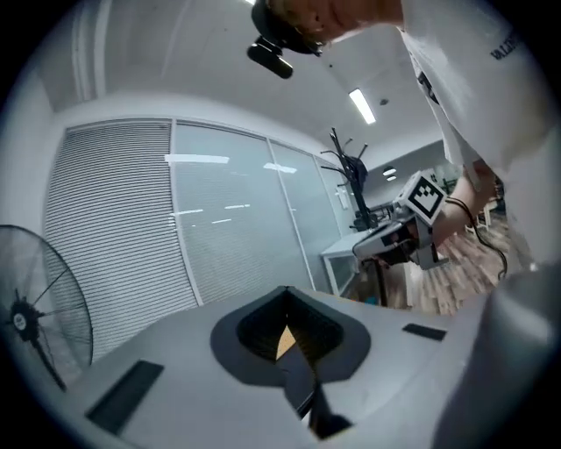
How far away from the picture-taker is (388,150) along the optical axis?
110.27 inches

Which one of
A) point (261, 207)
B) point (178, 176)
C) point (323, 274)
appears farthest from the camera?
point (323, 274)

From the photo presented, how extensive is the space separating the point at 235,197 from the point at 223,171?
273 mm

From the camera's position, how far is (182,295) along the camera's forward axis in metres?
0.68

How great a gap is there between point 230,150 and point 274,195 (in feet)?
2.17

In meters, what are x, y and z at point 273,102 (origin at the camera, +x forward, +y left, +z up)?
(1.847, 0.182, 2.139)

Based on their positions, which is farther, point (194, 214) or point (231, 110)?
point (231, 110)

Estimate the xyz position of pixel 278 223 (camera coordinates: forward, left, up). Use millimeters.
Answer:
(1376, 53, -1)

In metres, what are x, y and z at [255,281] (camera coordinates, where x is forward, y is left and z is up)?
(1.046, 0.234, -0.496)

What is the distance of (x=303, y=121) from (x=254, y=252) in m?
2.97

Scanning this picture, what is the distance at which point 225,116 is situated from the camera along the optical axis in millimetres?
1238

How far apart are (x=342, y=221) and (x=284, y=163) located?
5.138ft

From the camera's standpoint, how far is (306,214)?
1.73 m

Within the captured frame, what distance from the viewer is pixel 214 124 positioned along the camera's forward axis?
1090 mm

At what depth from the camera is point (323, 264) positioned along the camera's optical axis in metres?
1.70

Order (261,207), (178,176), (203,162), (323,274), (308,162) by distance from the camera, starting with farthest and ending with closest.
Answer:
(308,162) > (323,274) > (261,207) > (203,162) > (178,176)

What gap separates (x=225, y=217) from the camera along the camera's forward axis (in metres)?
1.02

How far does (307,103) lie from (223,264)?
3.12 m

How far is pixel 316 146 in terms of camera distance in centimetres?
261.5

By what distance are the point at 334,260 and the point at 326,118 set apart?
3032 mm

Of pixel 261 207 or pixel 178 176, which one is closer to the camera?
pixel 178 176

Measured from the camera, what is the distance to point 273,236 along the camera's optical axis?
128.8 centimetres

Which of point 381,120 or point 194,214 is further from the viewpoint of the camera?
point 381,120
